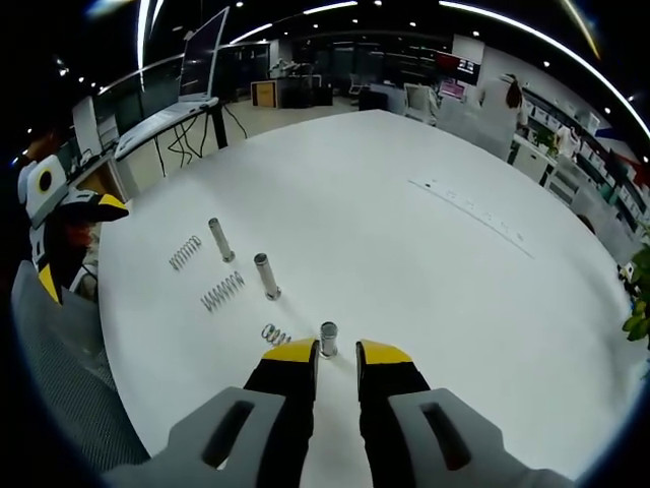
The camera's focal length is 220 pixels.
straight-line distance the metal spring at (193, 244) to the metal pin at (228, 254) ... 7.4 cm.
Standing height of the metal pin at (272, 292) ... 5.9 cm.
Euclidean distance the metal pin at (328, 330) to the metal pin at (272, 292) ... 9.0 cm.
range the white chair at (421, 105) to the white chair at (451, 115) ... 135.4 cm.
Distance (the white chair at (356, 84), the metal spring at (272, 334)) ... 523.5 cm.
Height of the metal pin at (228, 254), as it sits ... 5.9 cm.
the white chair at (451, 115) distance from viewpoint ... 87.5 cm.
